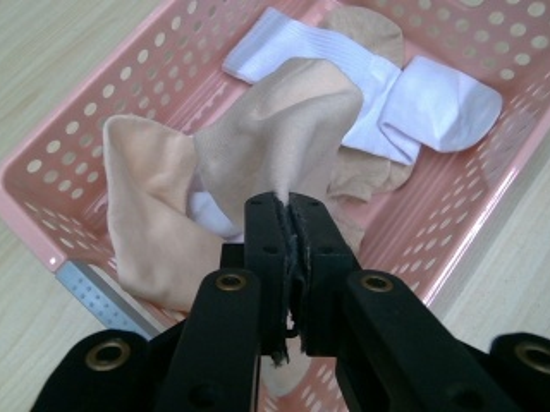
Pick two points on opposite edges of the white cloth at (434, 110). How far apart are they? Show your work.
Actual span ≈ 7.0 cm
Endpoints: (392, 89), (484, 135)
Apparent span = √((484 - 392)² + (135 - 89)²) = 103 px
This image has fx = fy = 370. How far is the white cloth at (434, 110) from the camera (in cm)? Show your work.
Depth = focal length × actual span / apparent span = 370 × 7.0 / 103 = 25.1 cm
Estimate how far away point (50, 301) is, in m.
0.257
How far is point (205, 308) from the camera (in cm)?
6.6
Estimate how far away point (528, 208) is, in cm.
26.0
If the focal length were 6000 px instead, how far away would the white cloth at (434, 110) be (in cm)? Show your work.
Depth = focal length × actual span / apparent span = 6000 × 7.0 / 103 = 407.8 cm
